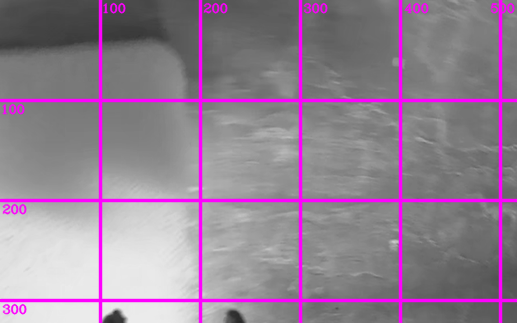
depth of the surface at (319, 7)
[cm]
14.8 cm
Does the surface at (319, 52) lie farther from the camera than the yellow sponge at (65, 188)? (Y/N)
Y
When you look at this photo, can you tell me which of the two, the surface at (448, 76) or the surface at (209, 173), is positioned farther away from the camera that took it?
the surface at (448, 76)
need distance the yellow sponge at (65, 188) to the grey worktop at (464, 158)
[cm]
17.5 cm
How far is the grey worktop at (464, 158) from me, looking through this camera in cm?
20.3 cm
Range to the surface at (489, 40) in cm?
18.5 cm
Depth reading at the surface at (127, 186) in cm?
11.0 cm
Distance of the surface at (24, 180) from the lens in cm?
9.8 cm
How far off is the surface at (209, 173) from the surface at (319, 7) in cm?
7.1 cm
